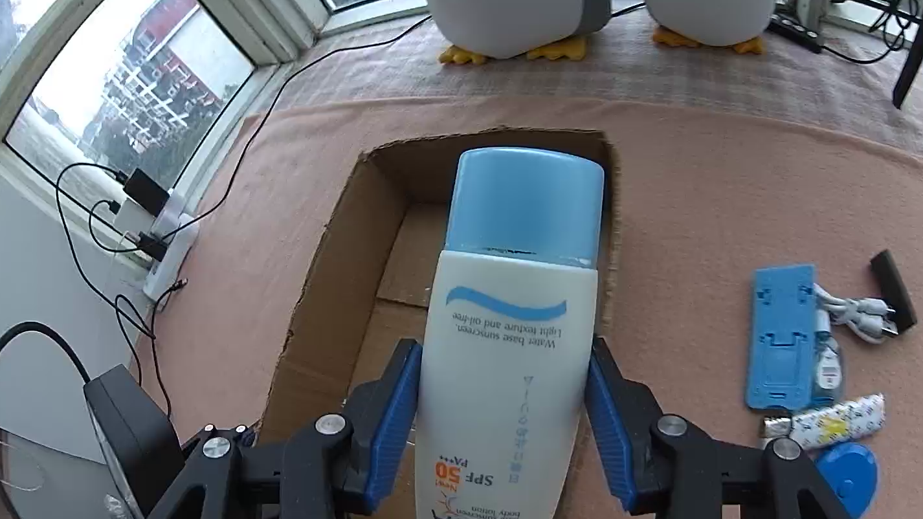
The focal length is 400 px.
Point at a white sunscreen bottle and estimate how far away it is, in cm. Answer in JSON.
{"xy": [510, 323], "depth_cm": 9.7}
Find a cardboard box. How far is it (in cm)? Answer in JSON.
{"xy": [369, 276], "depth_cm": 26.4}
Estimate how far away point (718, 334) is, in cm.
19.2
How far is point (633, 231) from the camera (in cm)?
23.6
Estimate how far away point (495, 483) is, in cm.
9.4
